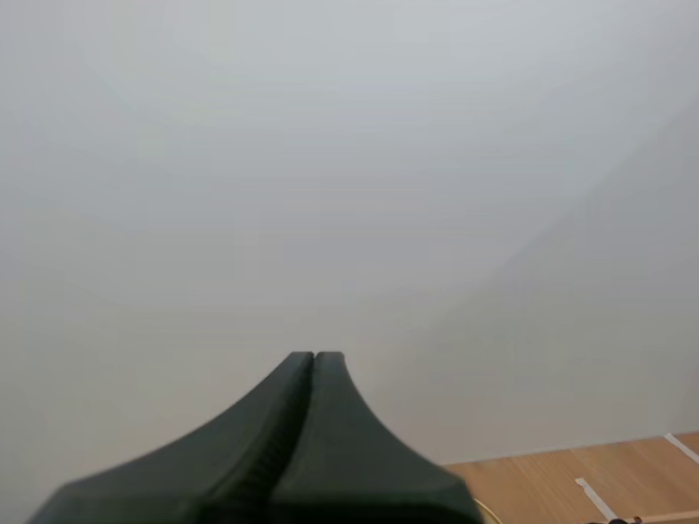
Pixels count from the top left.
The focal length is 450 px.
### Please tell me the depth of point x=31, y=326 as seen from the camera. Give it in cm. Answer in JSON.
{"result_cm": 50.2}

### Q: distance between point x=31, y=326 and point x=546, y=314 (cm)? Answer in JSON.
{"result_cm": 60.2}

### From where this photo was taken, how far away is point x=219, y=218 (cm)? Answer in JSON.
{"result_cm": 48.8}

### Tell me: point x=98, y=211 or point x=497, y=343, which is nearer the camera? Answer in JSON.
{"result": "point x=98, y=211"}

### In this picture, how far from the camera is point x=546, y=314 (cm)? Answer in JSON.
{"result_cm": 54.3}

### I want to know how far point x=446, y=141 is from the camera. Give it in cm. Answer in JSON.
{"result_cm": 48.5}

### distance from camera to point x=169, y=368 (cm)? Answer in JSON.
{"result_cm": 52.5}

